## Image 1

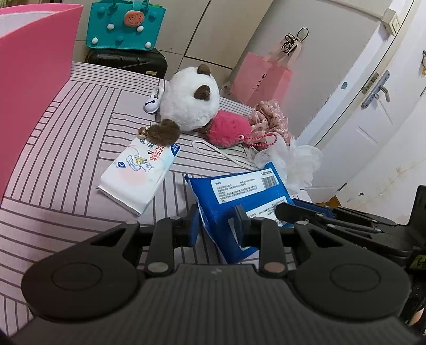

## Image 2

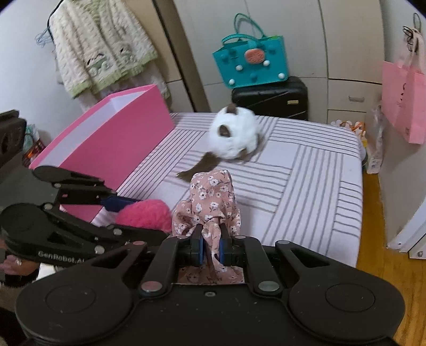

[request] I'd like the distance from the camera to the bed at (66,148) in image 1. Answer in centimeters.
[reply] Approx. 14.8 centimetres.
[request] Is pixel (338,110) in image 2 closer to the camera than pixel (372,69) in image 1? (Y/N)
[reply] N.
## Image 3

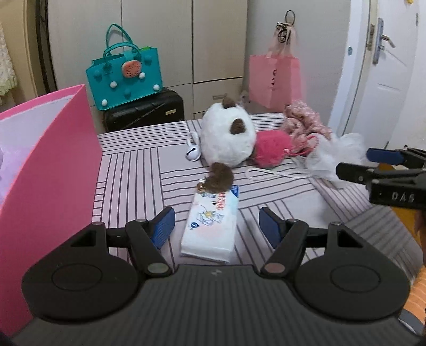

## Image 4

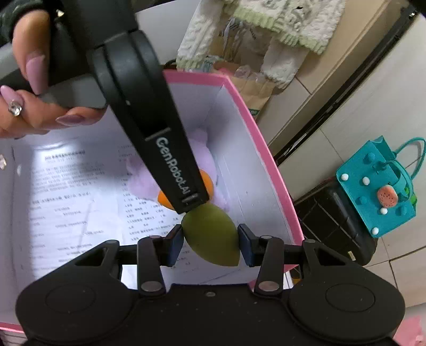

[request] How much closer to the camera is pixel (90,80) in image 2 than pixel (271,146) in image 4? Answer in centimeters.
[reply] 43.4 centimetres.
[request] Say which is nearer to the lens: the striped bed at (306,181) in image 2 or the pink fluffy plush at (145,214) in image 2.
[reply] The pink fluffy plush.
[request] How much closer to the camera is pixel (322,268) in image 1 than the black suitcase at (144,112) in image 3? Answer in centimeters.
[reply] 69.5 centimetres.
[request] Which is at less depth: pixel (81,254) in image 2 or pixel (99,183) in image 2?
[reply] Pixel (81,254) in image 2.
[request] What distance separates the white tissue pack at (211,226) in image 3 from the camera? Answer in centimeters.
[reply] Approx. 16.1 centimetres.
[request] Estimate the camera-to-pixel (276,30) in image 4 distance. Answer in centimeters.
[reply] Approx. 53.8 centimetres.
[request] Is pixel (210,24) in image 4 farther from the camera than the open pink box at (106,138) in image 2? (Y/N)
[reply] Y.
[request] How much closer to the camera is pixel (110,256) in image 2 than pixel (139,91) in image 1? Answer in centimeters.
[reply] 18.9 centimetres.
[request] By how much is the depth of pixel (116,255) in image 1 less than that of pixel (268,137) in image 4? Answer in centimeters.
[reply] 110.0 centimetres.
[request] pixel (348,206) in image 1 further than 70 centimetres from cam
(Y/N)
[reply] Y.
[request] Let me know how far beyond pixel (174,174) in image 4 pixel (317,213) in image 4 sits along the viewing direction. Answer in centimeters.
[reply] Approx. 56.3 centimetres.
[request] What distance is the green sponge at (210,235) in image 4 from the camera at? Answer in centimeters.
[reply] Approx. 13.1 centimetres.
